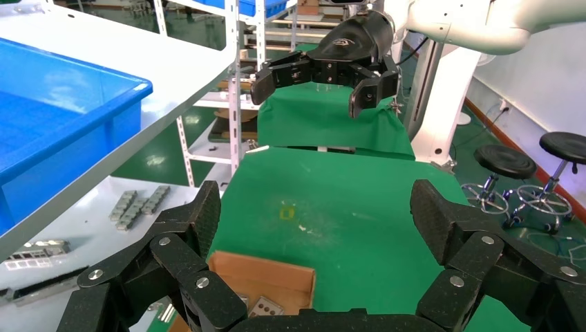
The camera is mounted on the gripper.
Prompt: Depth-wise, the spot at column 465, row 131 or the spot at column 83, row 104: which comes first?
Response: The spot at column 83, row 104.

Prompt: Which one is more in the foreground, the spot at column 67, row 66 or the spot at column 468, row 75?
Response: The spot at column 67, row 66.

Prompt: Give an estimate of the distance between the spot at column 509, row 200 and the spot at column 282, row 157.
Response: 216 cm.

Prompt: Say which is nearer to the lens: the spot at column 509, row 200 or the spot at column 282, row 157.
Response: The spot at column 282, row 157.

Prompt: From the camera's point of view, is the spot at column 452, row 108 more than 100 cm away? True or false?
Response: True.

